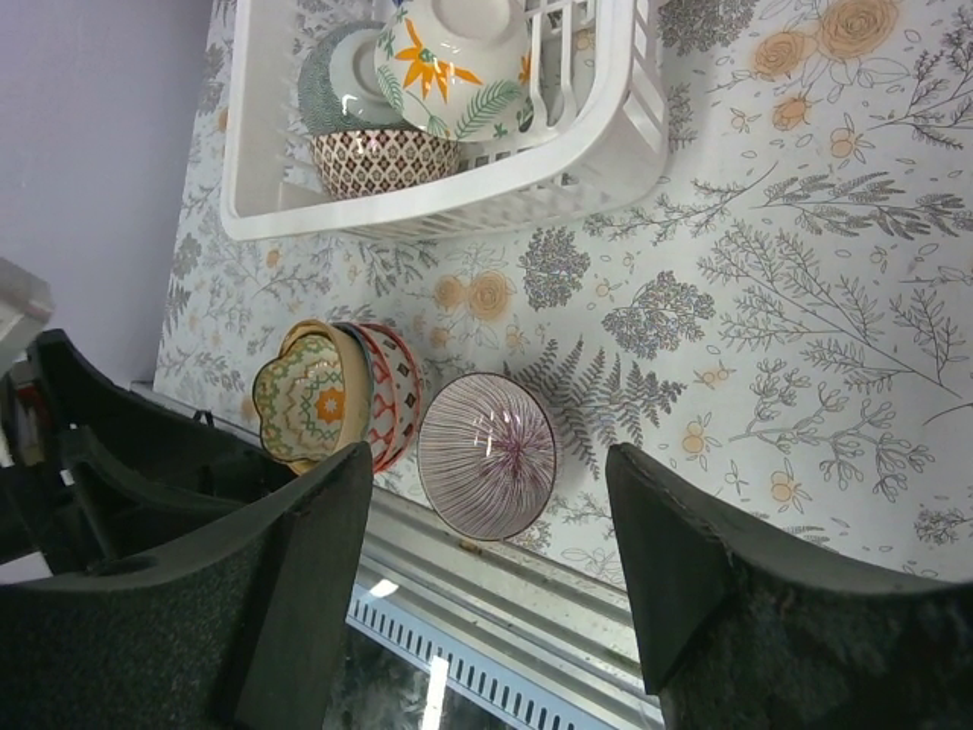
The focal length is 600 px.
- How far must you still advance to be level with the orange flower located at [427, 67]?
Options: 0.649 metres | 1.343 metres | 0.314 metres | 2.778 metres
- 0.314 metres
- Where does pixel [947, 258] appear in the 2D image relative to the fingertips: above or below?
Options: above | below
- above
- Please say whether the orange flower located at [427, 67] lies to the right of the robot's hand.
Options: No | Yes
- No
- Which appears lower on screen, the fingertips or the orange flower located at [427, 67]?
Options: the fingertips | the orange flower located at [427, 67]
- the fingertips
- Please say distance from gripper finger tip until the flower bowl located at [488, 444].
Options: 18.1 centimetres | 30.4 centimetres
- 30.4 centimetres
